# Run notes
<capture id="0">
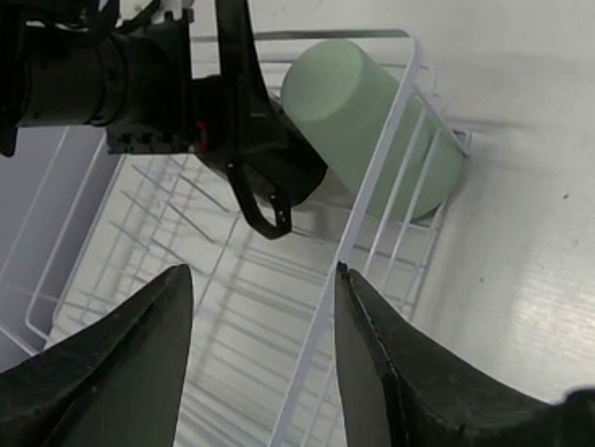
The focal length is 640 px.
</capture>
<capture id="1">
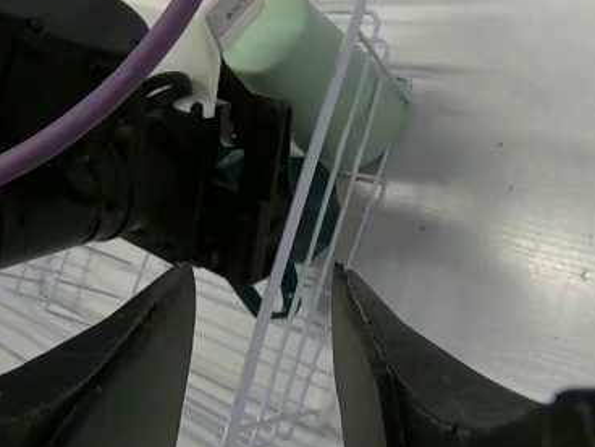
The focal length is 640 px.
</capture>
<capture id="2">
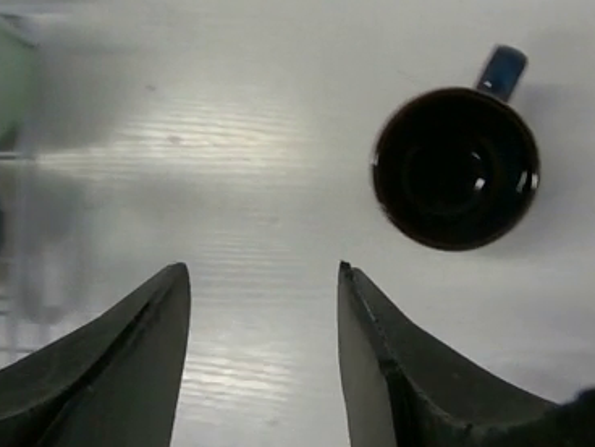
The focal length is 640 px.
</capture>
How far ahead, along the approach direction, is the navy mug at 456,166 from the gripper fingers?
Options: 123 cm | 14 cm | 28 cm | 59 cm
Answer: 14 cm
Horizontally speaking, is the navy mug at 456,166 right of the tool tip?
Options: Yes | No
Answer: Yes
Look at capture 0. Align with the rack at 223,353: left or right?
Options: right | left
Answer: left
